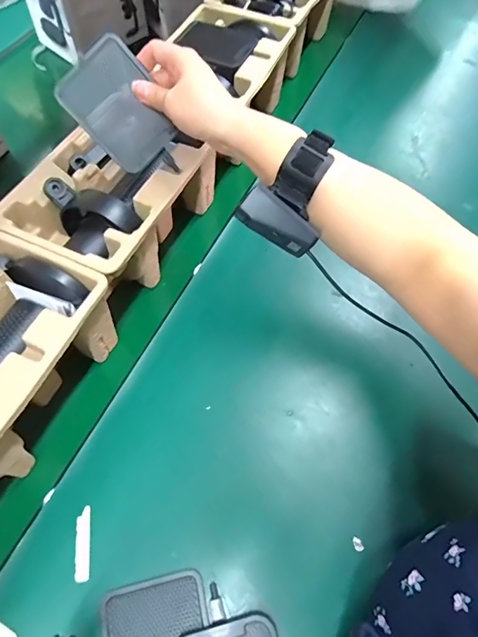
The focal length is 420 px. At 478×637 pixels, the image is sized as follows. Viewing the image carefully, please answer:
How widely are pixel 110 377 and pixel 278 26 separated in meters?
0.517

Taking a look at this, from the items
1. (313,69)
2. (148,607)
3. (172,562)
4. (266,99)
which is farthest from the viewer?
(313,69)

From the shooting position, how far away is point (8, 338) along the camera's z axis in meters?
0.374

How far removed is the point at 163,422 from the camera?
0.447 m

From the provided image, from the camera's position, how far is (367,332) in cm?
45.7

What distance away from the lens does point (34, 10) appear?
2.203ft

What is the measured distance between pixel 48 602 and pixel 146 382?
0.670 feet

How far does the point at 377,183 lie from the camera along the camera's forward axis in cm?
34.0

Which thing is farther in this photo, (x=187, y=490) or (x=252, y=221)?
(x=187, y=490)

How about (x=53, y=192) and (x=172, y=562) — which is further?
(x=53, y=192)

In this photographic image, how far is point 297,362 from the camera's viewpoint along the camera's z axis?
0.479m

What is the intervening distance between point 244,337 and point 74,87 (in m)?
0.300

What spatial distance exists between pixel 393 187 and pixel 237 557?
0.366m

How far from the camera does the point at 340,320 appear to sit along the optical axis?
0.467 m

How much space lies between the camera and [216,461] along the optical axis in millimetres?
448

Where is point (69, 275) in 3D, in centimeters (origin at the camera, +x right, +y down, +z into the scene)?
(-15.2, -3.8, 37.3)

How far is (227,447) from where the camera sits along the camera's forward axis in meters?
0.456

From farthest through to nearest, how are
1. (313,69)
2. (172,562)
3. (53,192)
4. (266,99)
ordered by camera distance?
(313,69), (266,99), (53,192), (172,562)

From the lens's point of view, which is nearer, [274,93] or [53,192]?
[53,192]

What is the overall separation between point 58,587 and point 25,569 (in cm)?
3.1

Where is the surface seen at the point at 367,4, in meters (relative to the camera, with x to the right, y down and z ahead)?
(0.230, -0.559, 0.745)

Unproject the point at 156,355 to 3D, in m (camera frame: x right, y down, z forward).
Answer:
(-0.092, 0.041, 0.464)

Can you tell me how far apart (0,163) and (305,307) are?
18.81 inches
